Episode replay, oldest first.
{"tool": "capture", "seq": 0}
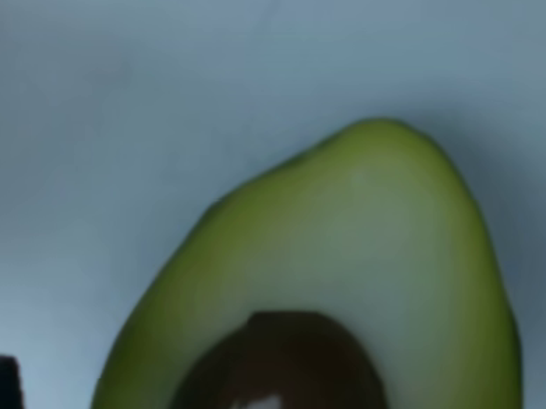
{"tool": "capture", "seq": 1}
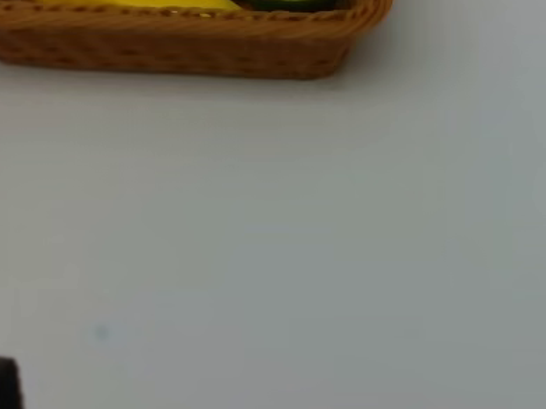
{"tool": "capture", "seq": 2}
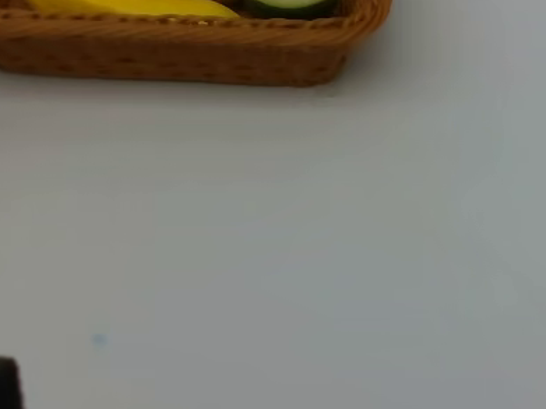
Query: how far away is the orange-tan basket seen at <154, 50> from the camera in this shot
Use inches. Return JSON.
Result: {"result_in": 20.4}
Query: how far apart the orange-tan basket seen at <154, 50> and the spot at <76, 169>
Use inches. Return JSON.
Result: {"result_in": 3.4}
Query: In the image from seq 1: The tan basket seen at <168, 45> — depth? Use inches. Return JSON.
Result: {"result_in": 20.5}
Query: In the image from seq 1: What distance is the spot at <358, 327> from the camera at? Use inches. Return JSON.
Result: {"result_in": 16.9}
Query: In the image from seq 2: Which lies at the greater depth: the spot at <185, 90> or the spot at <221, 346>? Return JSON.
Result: {"result": "spot at <185, 90>"}
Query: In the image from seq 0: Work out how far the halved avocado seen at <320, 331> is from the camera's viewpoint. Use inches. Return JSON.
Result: {"result_in": 5.0}
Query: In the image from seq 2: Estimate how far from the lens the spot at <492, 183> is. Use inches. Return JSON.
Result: {"result_in": 19.0}
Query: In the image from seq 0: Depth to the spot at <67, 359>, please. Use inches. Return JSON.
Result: {"result_in": 6.7}
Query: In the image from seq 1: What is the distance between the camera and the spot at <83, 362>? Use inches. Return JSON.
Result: {"result_in": 16.8}
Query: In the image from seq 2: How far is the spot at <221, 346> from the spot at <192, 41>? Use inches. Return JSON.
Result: {"result_in": 7.1}
